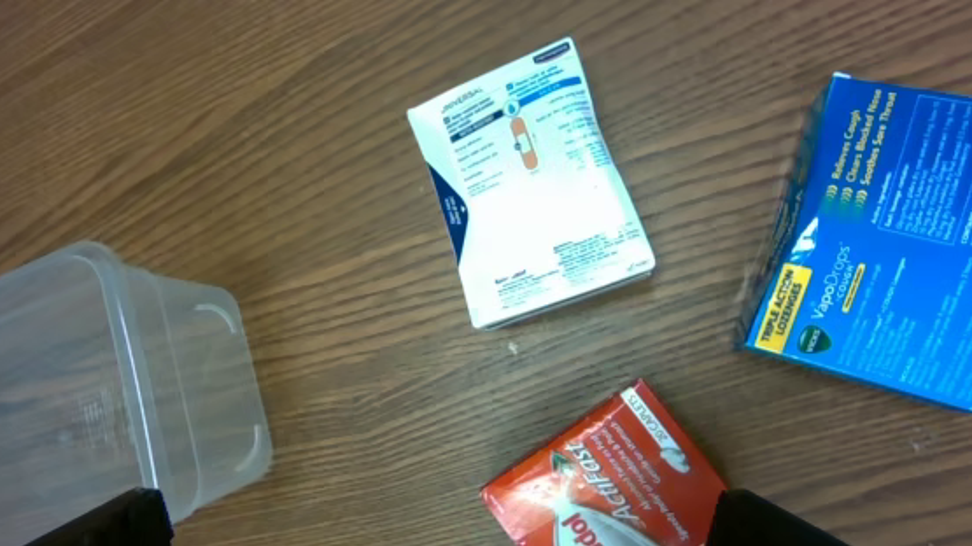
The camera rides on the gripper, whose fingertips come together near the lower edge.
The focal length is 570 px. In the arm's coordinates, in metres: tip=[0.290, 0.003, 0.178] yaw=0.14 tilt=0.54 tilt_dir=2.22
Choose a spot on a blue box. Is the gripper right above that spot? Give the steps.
Blue box: at (874, 300)
Where the gripper would land: (542, 400)
Error right in the image ≈ 0.126 m
Error up in the image ≈ 0.045 m
Image right, in the arm's axes = (cos(yaw), sin(yaw)) = (cos(0.14), sin(0.14)) = (0.990, 0.140)
Image up, in the arm's axes = (-sin(yaw), cos(yaw)) = (-0.140, 0.990)
Move = error right × image right + error up × image up = 0.126 × (0.990, 0.140) + 0.045 × (-0.140, 0.990) = (0.118, 0.062) m
Target = tip + move = (0.290, 0.003) + (0.118, 0.062) = (0.408, 0.065) m
Length of the move = √(0.118² + 0.062²) = 0.133 m
Lined up (within 0.02 m)? 0.133 ≥ 0.02, so no
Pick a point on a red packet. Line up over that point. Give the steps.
Red packet: at (601, 506)
Where the gripper would land: (542, 400)
Error right in the image ≈ 0.028 m
Error up in the image ≈ -0.040 m
Image right, in the arm's axes = (cos(yaw), sin(yaw)) = (cos(0.14), sin(0.14)) = (0.990, 0.140)
Image up, in the arm's axes = (-sin(yaw), cos(yaw)) = (-0.140, 0.990)
Move = error right × image right + error up × image up = 0.028 × (0.990, 0.140) + (-0.040) × (-0.140, 0.990) = (0.033, -0.036) m
Target = tip + move = (0.290, 0.003) + (0.033, -0.036) = (0.323, -0.033) m
Length of the move = √(0.033² + (-0.036)²) = 0.049 m
Already lined up (within 0.02 m)? 0.049 ≥ 0.02, so no
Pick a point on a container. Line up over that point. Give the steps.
Container: at (72, 378)
Where the gripper would land: (542, 400)
Error right in the image ≈ -0.300 m
Error up in the image ≈ 0.001 m
Image right, in the arm's axes = (cos(yaw), sin(yaw)) = (cos(0.14), sin(0.14)) = (0.990, 0.140)
Image up, in the arm's axes = (-sin(yaw), cos(yaw)) = (-0.140, 0.990)
Move = error right × image right + error up × image up = -0.300 × (0.990, 0.140) + 0.001 × (-0.140, 0.990) = (-0.297, -0.041) m
Target = tip + move = (0.290, 0.003) + (-0.297, -0.041) = (-0.007, -0.038) m
Length of the move = √((-0.297)² + (-0.041)²) = 0.300 m
Already lined up (within 0.02 m)? 0.300 ≥ 0.02, so no
